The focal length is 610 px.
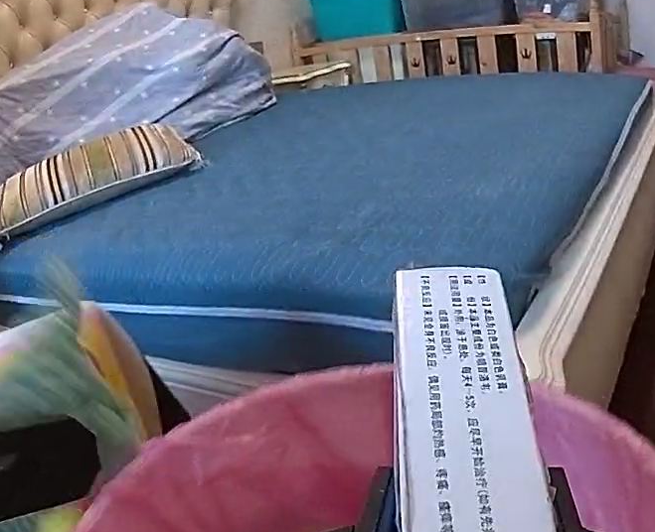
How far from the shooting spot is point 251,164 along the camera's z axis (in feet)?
4.624

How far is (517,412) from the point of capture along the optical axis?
109 millimetres

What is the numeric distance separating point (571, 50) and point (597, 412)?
2.924 m

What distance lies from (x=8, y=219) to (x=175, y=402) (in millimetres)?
980

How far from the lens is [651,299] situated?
5.455 ft

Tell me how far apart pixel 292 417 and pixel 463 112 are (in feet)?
4.471

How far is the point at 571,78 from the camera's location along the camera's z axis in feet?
5.896

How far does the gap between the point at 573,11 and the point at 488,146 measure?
205.0 cm

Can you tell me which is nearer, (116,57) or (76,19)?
(116,57)

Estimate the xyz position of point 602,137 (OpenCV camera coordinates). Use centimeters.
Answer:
(57.4, -29.0, 120.4)

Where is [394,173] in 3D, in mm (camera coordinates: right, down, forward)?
(116, -168, 1100)

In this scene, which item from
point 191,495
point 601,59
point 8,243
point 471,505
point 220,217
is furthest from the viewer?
point 601,59

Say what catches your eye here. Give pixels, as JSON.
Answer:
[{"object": "cloth", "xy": [63, 379]}]

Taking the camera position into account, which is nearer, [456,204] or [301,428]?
[301,428]

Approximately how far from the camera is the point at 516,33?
284.4cm

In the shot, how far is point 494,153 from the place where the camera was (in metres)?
1.112

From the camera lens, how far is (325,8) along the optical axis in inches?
134.78

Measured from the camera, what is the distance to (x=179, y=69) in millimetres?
2018
